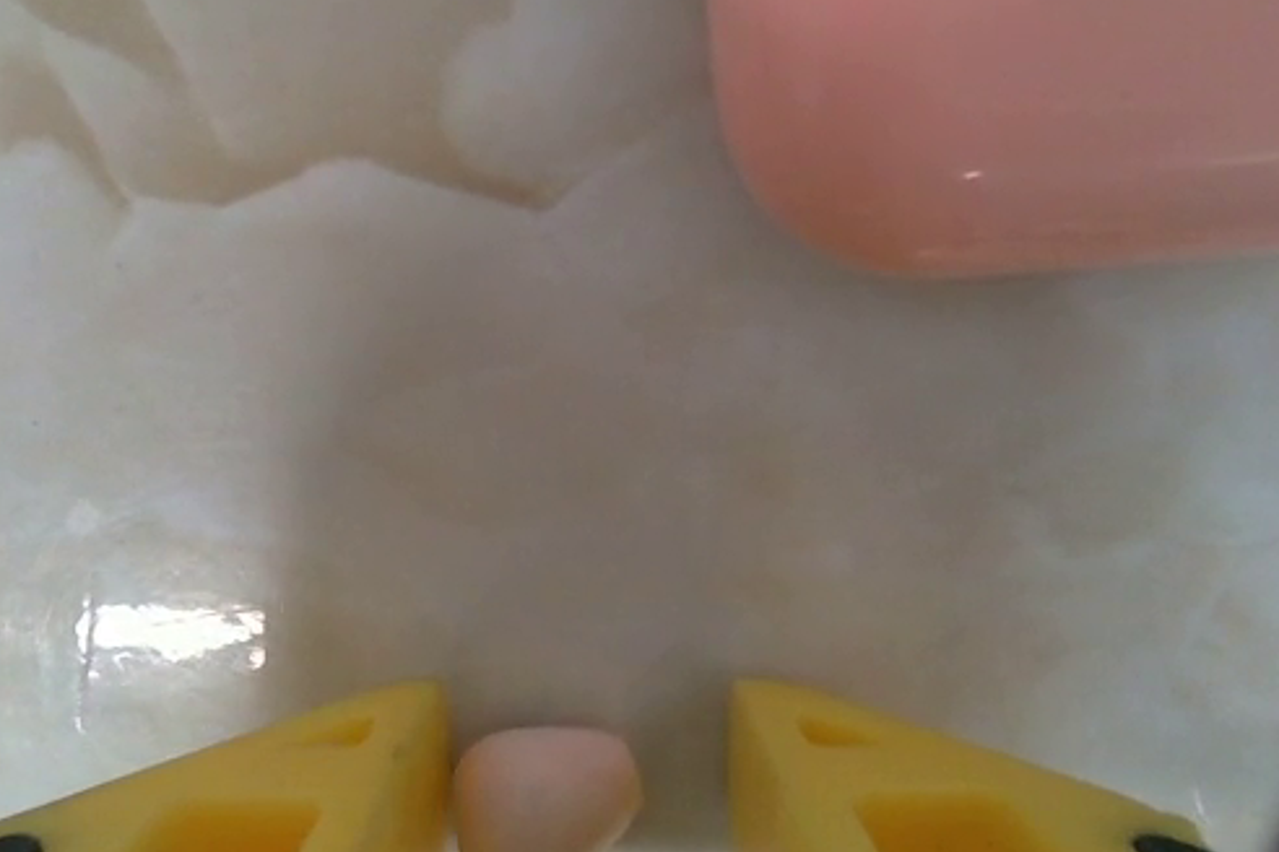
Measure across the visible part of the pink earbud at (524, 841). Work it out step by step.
True size ≈ 1.3 cm
Endpoints: (458, 841), (612, 841)
Size in pixels = 612 - 458 = 154 px
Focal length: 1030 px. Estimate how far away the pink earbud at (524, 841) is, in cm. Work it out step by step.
Depth = focal length * true size / size in pixels = 1030 * 1.3 / 154 = 8.7 cm
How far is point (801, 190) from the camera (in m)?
0.068
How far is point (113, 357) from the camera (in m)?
0.086
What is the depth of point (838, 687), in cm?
9.2
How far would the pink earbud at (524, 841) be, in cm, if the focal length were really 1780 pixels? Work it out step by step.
Depth = focal length * true size / size in pixels = 1780 * 1.3 / 154 = 15.0 cm
